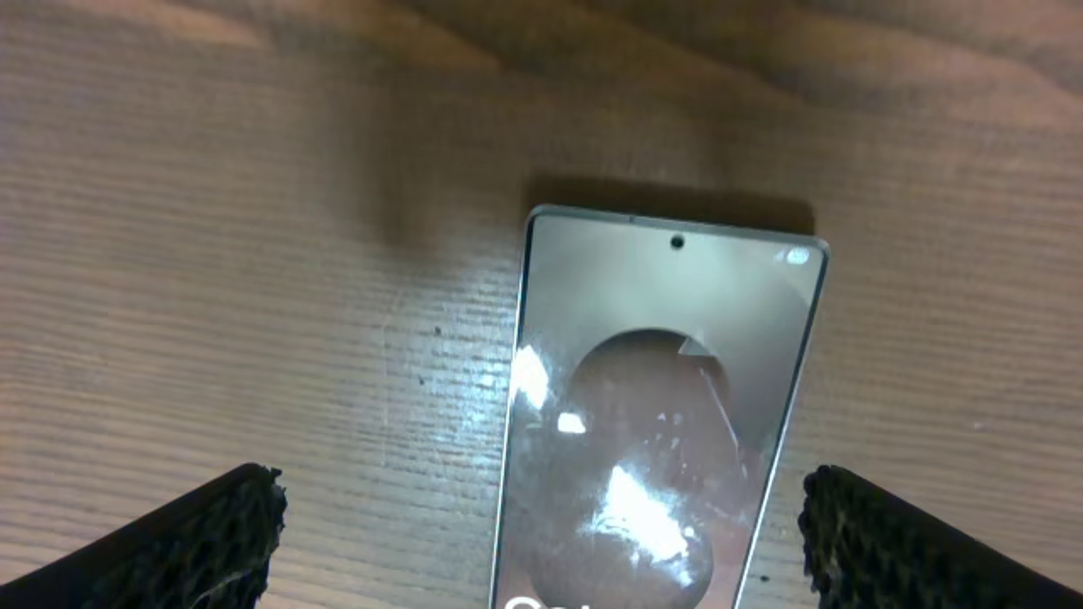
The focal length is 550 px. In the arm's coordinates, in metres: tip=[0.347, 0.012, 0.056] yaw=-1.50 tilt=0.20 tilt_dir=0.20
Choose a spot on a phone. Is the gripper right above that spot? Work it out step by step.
Phone: at (667, 303)
Spot straight below the gripper: (547, 372)
Offset right in the image ≈ 0.032 m
Offset up in the image ≈ 0.021 m
Image right, in the arm's axes = (cos(yaw), sin(yaw)) = (cos(-1.50), sin(-1.50)) = (0.071, -0.997)
Image up, in the arm's axes = (-sin(yaw), cos(yaw)) = (0.997, 0.071)
Move = offset right × image right + offset up × image up = 0.032 × (0.071, -0.997) + 0.021 × (0.997, 0.071) = (0.023, -0.030) m
Goal = tip + move = (0.347, 0.012) + (0.023, -0.030) = (0.370, -0.018) m
Distance to move = √(0.023² + (-0.030)²) = 0.038 m
Lined up (within 0.02 m)? 0.038 ≥ 0.02, so no
